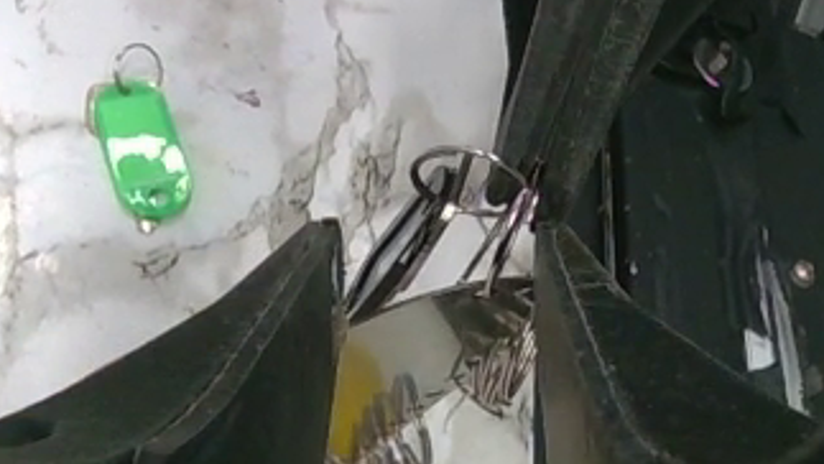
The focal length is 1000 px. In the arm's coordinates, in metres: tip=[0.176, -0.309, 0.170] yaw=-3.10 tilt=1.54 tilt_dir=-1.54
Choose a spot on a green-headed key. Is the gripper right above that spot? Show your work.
Green-headed key: pixel (144, 154)
Spot straight below the gripper: (433, 249)
Error right in the picture ≈ -0.046 m
Error up in the picture ≈ 0.103 m
Picture right, in the arm's axes = (cos(yaw), sin(yaw)) = (cos(-3.10), sin(-3.10)) = (-0.999, -0.042)
Picture up, in the arm's axes = (-sin(yaw), cos(yaw)) = (0.042, -0.999)
Move = error right × picture right + error up × picture up = -0.046 × (-0.999, -0.042) + 0.103 × (0.042, -0.999) = (0.050, -0.101) m
Goal = tip + move = (0.176, -0.309) + (0.050, -0.101) = (0.226, -0.410) m
Length of the move = √(0.050² + (-0.101)²) = 0.113 m
Lined up (within 0.02 m)? 0.113 ≥ 0.02, so no
